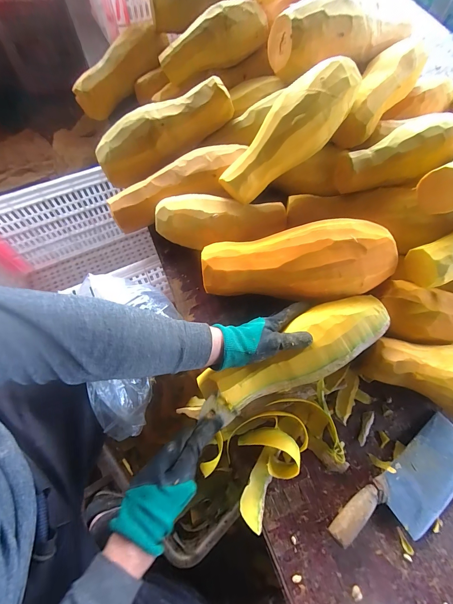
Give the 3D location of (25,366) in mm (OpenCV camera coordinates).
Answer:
(-191, 62, 268)

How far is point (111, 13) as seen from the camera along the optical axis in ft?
2.487

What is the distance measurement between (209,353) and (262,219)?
0.314 meters

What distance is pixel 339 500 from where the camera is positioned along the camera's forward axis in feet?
1.440

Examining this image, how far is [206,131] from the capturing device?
0.622 m

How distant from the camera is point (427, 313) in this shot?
0.473 m

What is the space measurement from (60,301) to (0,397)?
20.6 centimetres

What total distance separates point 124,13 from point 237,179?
685 millimetres

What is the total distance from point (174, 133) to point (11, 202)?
1.598 ft

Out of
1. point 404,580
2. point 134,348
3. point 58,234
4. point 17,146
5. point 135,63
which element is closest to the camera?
point 134,348

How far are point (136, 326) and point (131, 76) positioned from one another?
29.37 inches

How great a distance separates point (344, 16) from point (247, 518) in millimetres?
872

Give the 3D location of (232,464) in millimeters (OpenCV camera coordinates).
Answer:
(13, 325, 564)

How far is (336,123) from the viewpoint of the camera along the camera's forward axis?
1.572ft

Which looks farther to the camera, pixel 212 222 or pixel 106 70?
pixel 106 70

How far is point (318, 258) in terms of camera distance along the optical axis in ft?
1.518

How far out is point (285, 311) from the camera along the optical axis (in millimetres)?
474

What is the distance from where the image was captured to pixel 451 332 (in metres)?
0.473

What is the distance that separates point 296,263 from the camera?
18.59 inches

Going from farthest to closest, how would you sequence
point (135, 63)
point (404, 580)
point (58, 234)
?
point (58, 234) → point (135, 63) → point (404, 580)

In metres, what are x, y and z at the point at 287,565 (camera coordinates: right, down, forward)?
(0.088, 0.381, 0.407)

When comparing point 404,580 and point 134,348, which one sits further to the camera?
point 404,580
